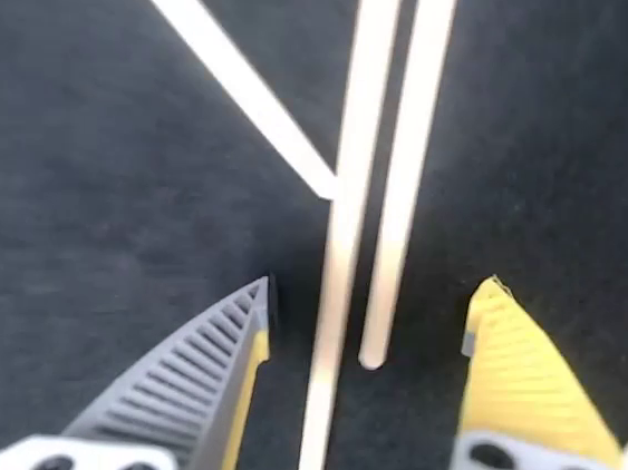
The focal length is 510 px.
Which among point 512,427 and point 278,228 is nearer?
point 512,427

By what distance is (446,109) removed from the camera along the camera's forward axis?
107mm

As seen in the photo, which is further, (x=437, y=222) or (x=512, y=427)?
(x=437, y=222)

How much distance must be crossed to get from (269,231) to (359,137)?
2.9cm

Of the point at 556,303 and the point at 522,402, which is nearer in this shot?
the point at 522,402

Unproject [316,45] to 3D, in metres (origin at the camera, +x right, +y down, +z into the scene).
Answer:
(0.000, -0.039, 0.102)

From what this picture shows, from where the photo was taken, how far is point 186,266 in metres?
0.117

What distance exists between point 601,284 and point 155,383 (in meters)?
0.102

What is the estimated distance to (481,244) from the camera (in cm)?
11.9

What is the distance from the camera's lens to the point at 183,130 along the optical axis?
4.19 inches

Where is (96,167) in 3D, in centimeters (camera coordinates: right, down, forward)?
(-4.7, -1.5, 10.8)

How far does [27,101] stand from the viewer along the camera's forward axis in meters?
0.103

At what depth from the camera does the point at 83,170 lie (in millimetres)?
108

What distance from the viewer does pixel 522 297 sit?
124 mm

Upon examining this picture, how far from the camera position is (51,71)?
0.333ft

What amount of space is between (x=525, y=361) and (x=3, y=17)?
12.2cm

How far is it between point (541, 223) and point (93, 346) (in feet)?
0.358

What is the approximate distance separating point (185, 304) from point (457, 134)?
7.3cm

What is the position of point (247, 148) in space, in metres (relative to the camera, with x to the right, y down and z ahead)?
(-0.014, -0.019, 0.108)

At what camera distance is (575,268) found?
0.397ft
